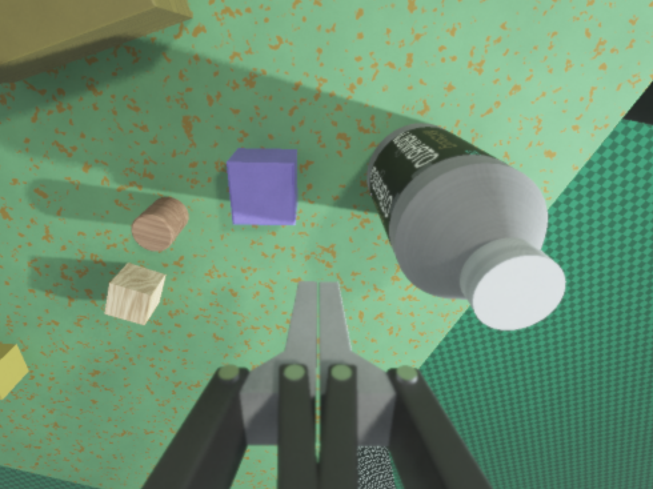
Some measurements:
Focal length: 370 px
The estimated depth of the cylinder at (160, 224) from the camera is 22.7 cm.
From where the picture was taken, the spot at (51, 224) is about 26.2 cm away.
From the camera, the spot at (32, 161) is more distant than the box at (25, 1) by 8.5 cm.
